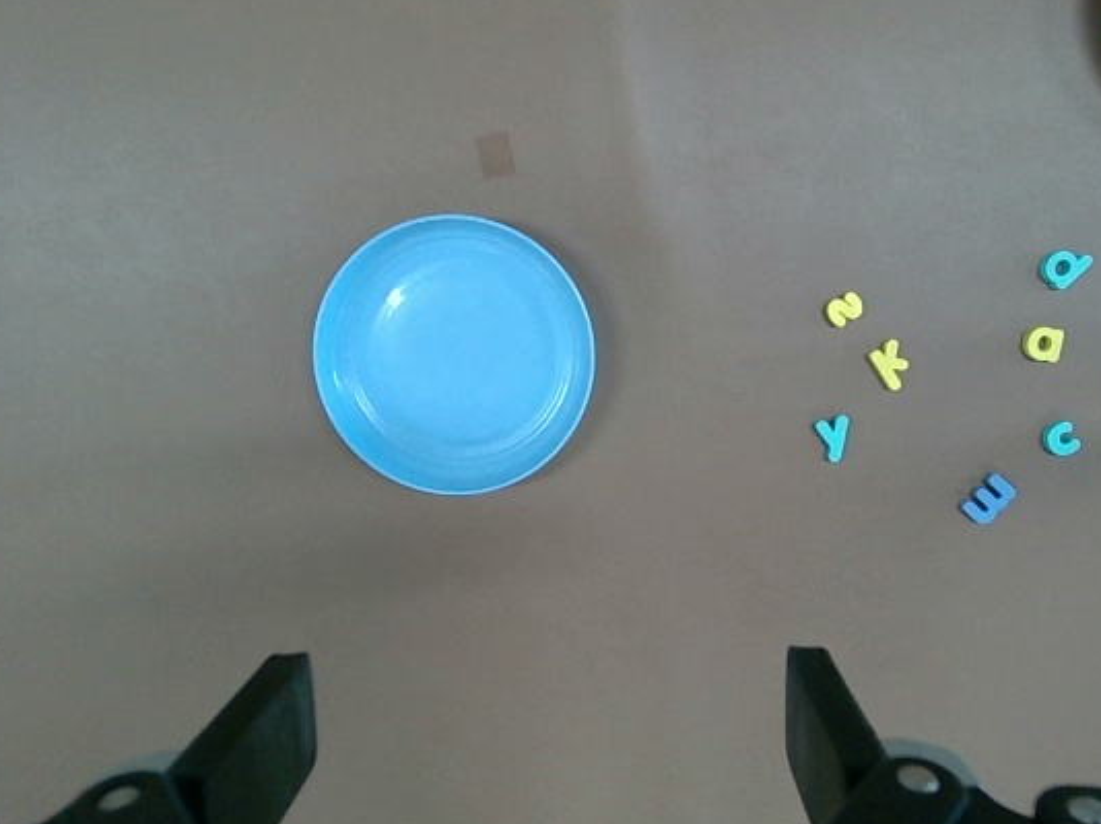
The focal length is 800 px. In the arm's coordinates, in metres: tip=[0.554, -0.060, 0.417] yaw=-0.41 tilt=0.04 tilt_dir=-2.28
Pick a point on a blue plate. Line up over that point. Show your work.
Blue plate: pixel (454, 332)
Where the gripper would land: (598, 373)
Offset right in the picture ≈ -0.104 m
Offset up in the picture ≈ 0.032 m
Picture right, in the arm's axes = (cos(yaw), sin(yaw)) = (cos(-0.41), sin(-0.41)) = (0.917, -0.399)
Picture up, in the arm's axes = (-sin(yaw), cos(yaw)) = (0.399, 0.917)
Move = offset right × picture right + offset up × picture up = -0.104 × (0.917, -0.399) + 0.032 × (0.399, 0.917) = (-0.083, 0.071) m
Target = tip + move = (0.554, -0.060) + (-0.083, 0.071) = (0.471, 0.011) m
Distance to move = √((-0.083)² + 0.071²) = 0.109 m
Lined up before the move (within 0.02 m)? 0.109 ≥ 0.02, so no
